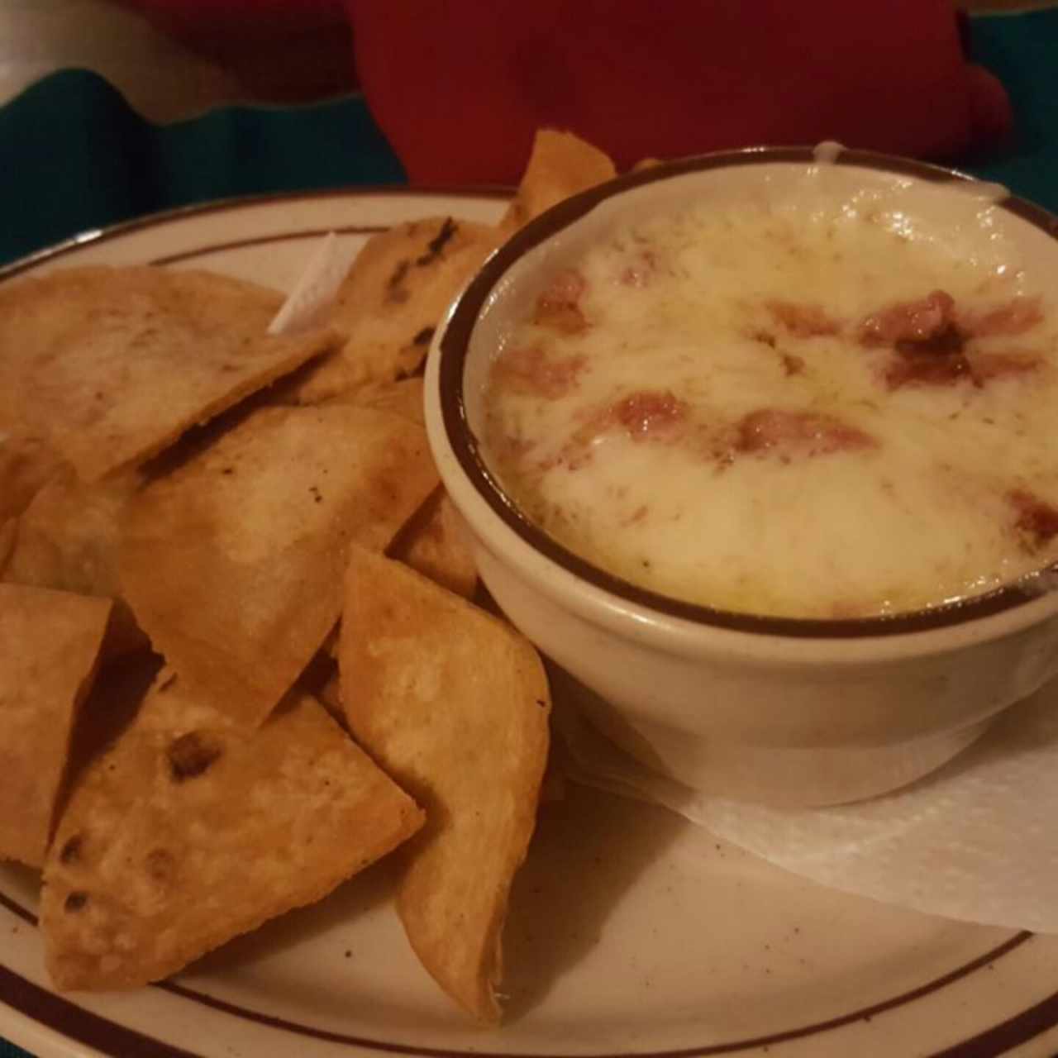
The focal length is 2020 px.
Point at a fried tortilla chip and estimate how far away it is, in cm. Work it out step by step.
Location: (450, 759)
Opposite edges: (412, 571), (494, 1019)
Span in pixels = sqrt((494 - 412)^2 + (1019 - 571)^2) = 455 px
Physical span: about 6.6 cm
Depth = focal length * physical span / span in pixels = 2020 * 6.6 / 455 = 29.3 cm
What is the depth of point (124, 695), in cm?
33.0
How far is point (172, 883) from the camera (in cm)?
29.2
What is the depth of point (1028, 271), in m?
0.312
